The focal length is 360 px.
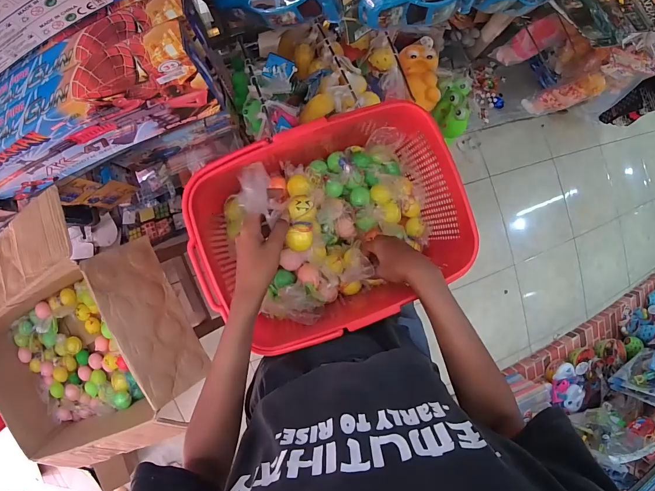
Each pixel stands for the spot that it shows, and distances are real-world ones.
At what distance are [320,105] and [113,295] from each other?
50.8cm

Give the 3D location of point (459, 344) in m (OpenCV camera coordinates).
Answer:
(0.164, 0.121, 0.412)

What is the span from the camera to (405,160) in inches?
24.70

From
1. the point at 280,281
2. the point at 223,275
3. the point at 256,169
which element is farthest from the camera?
the point at 280,281

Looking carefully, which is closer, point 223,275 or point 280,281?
point 223,275

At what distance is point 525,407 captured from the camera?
1115mm

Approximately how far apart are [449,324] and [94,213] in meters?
0.83

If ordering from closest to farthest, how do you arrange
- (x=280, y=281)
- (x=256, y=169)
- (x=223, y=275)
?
(x=256, y=169), (x=223, y=275), (x=280, y=281)

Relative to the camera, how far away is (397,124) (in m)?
0.56

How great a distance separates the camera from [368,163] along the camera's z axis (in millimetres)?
642

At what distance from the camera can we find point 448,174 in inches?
20.51

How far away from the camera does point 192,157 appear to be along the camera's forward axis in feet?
3.40

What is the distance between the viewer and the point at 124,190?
29.54 inches

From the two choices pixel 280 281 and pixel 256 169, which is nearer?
pixel 256 169

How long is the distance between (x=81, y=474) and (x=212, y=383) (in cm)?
125.3

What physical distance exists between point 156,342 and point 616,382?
5.188ft

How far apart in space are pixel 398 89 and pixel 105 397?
2.957ft

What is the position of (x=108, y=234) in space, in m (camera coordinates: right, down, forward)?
(-0.818, -0.051, 1.171)

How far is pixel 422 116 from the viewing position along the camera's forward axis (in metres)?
0.50

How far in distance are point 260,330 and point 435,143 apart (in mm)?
404

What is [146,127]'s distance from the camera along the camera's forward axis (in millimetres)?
442

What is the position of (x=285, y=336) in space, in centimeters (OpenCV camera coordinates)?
(-6.4, 13.7, 53.0)
